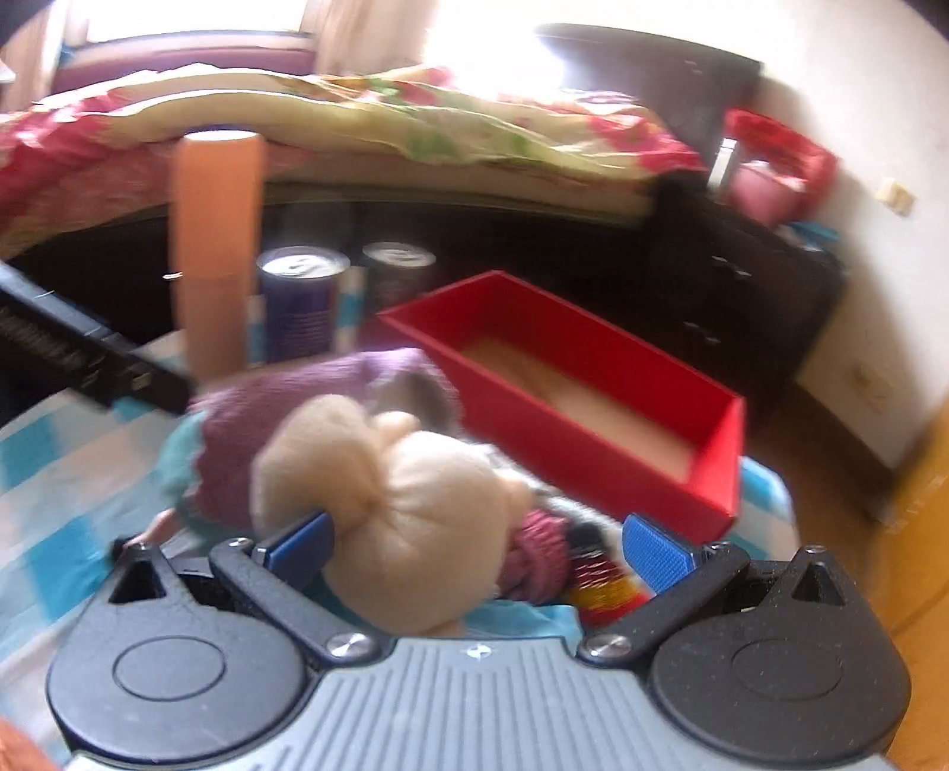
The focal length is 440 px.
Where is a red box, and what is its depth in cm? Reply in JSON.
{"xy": [443, 322], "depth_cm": 39.0}
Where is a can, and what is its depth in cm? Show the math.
Position in the image: (400, 268)
Opposite edges: (367, 278), (432, 274)
Apparent size = √((432 - 367)² + (278 - 274)²) = 65 px
Real size ≈ 5.4 cm
Depth = focal length · real size / apparent size = 440 · 5.4 / 65 = 36.6 cm
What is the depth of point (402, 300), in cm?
35.1
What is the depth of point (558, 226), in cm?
87.2
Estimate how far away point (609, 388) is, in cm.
43.1
